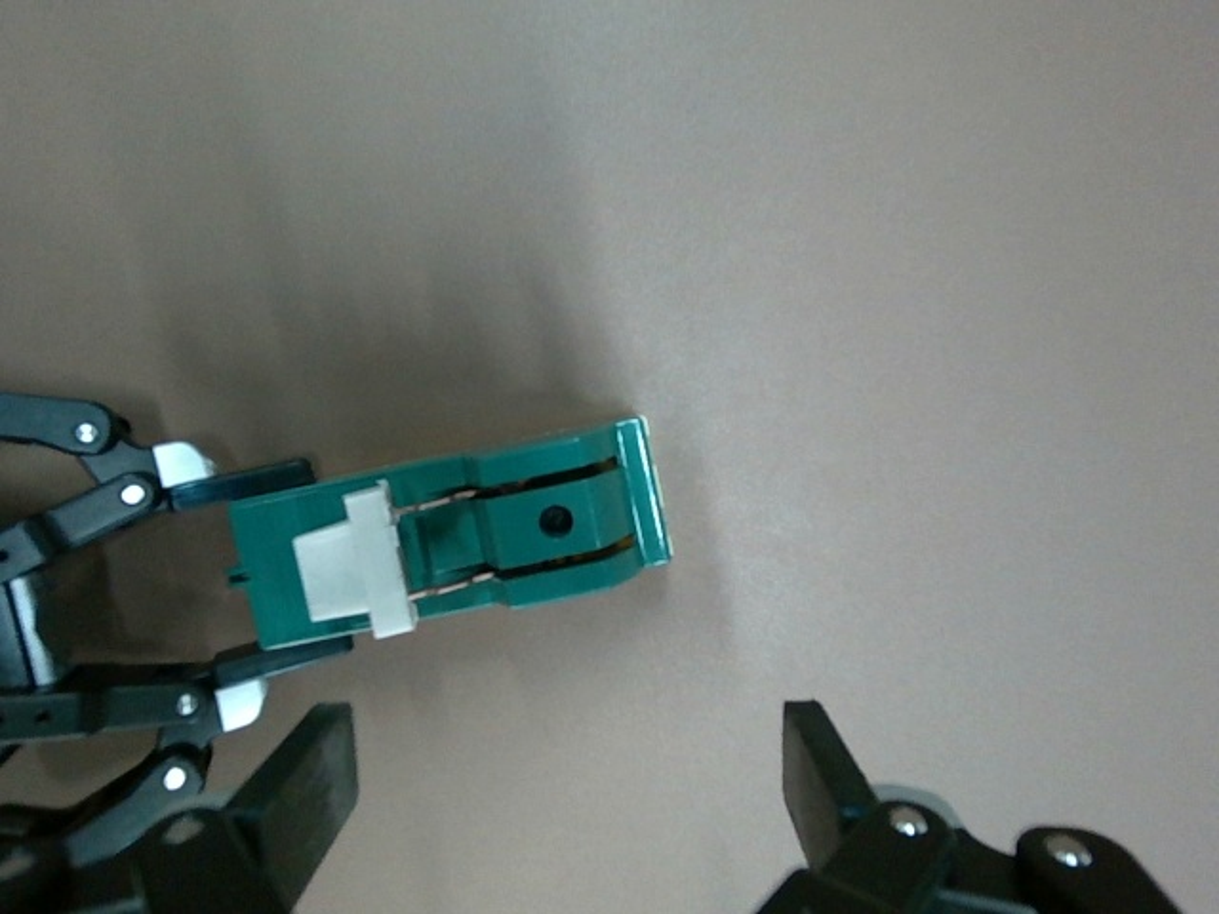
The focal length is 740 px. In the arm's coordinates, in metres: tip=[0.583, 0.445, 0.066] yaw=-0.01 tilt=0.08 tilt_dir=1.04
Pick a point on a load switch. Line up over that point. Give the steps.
Load switch: pixel (515, 534)
Spot straight below the gripper: (569, 633)
Error right in the image ≈ -0.012 m
Error up in the image ≈ 0.040 m
Image right, in the arm's axes = (cos(yaw), sin(yaw)) = (cos(-0.01), sin(-0.01)) = (1.000, -0.010)
Image up, in the arm's axes = (-sin(yaw), cos(yaw)) = (0.010, 1.000)
Move = error right × image right + error up × image up = -0.012 × (1.000, -0.010) + 0.040 × (0.010, 1.000) = (-0.012, 0.040) m
Goal = tip + move = (0.583, 0.445) + (-0.012, 0.040) = (0.571, 0.485) m
Distance to move = √((-0.012)² + 0.040²) = 0.042 m
Lined up to begin with (within 0.02 m)? 0.042 ≥ 0.02, so no
